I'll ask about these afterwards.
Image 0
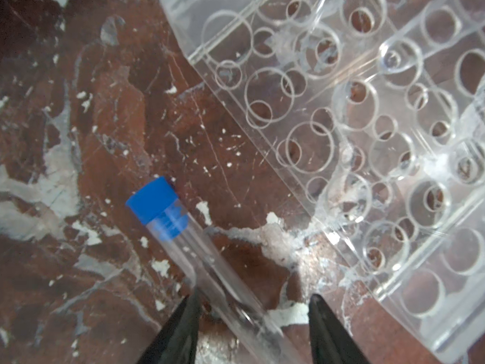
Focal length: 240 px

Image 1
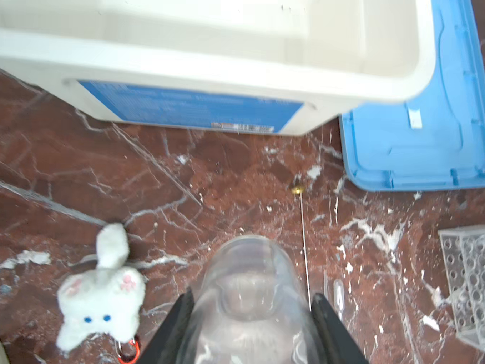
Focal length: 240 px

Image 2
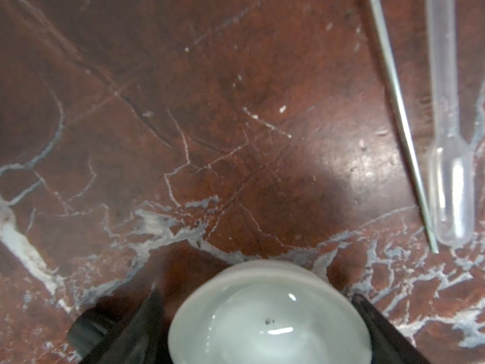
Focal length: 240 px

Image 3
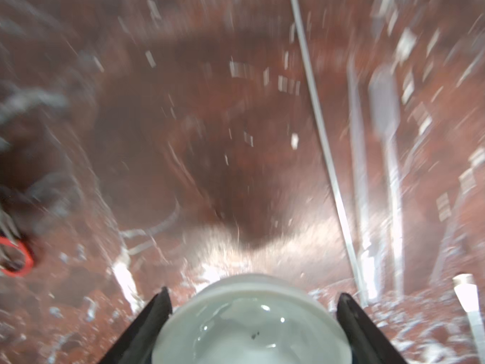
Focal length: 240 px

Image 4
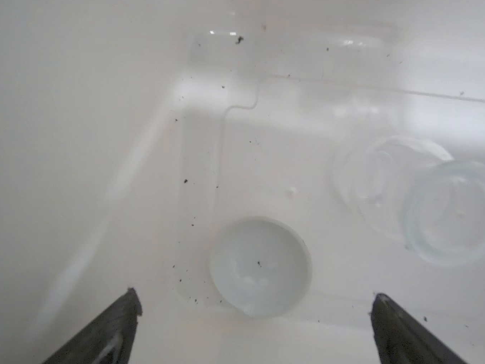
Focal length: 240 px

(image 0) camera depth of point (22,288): 0.10 m
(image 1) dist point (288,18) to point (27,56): 0.32 m
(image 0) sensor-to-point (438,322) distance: 0.08 m
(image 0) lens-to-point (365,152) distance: 0.10 m
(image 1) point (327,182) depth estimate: 0.32 m
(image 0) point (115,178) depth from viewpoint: 0.10 m
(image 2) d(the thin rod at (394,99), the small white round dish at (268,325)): 0.08 m
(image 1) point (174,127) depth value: 0.30 m
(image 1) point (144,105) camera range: 0.23 m
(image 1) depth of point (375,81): 0.15 m
